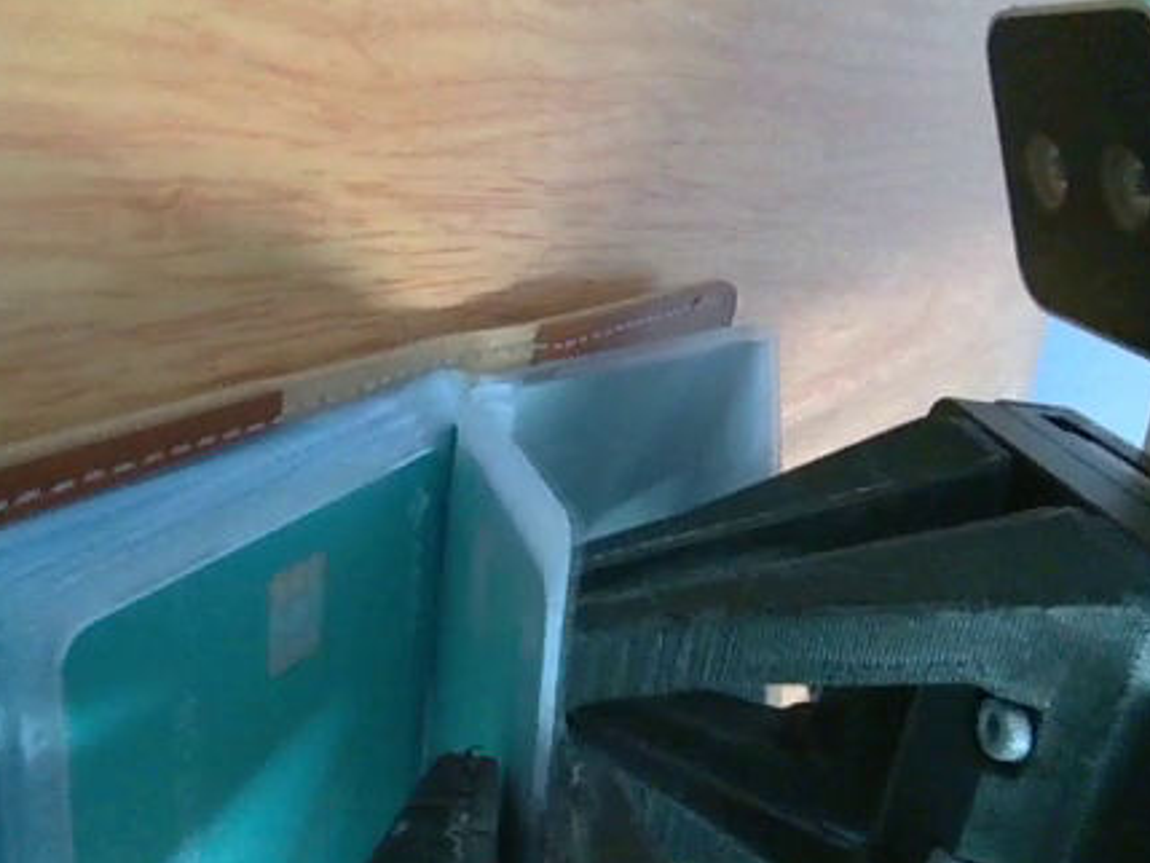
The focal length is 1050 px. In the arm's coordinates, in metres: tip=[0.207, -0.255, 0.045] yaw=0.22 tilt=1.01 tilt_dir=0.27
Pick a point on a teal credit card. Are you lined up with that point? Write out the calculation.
Teal credit card: pixel (245, 711)
Where the gripper would land, going straight down: (502, 799)
Offset right in the picture ≈ -0.008 m
Offset up in the picture ≈ 0.005 m
Picture right, in the arm's axes = (cos(yaw), sin(yaw)) = (cos(0.22), sin(0.22)) = (0.976, 0.218)
Picture up, in the arm's axes = (-sin(yaw), cos(yaw)) = (-0.218, 0.976)
Move = offset right · picture right + offset up · picture up = -0.008 · (0.976, 0.218) + 0.005 · (-0.218, 0.976) = (-0.009, 0.003) m
New position = tip + move = (0.207, -0.255) + (-0.009, 0.003) = (0.198, -0.252) m
Length of the move = √((-0.009)² + 0.003²) = 0.009 m
Lined up (within 0.02 m)? 0.009 < 0.02, so yes
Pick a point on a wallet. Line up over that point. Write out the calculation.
Wallet: pixel (49, 727)
Where the gripper would land, going straight down: (502, 799)
Offset right in the picture ≈ -0.028 m
Offset up in the picture ≈ 0.017 m
Picture right, in the arm's axes = (cos(yaw), sin(yaw)) = (cos(0.22), sin(0.22)) = (0.976, 0.218)
Picture up, in the arm's axes = (-sin(yaw), cos(yaw)) = (-0.218, 0.976)
Move = offset right · picture right + offset up · picture up = -0.028 · (0.976, 0.218) + 0.017 · (-0.218, 0.976) = (-0.031, 0.010) m
New position = tip + move = (0.207, -0.255) + (-0.031, 0.010) = (0.176, -0.245) m
Length of the move = √((-0.031)² + 0.010²) = 0.033 m
Lined up before the move (within 0.02 m)? 0.033 ≥ 0.02, so no
